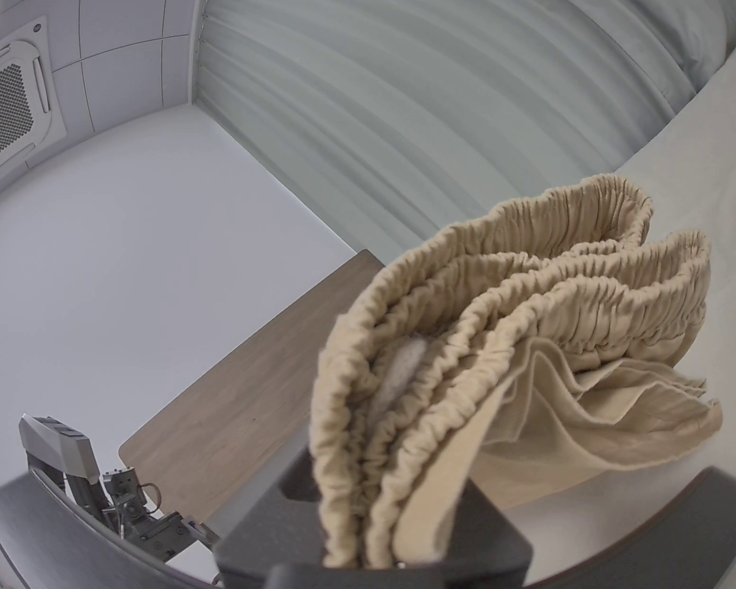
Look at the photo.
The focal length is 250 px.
I want to know how far the spot at (270, 279) is from the camera.
116.3 cm
The spot at (179, 461) — depth?
63.9 cm
What's the depth of the spot at (343, 213) in this frame?
130.4 cm
If I'm looking through this camera, how far away is the spot at (300, 274)?
124.3 cm
Tell me how far into the scene the spot at (217, 242) sits, measured from the camera.
113.2 cm
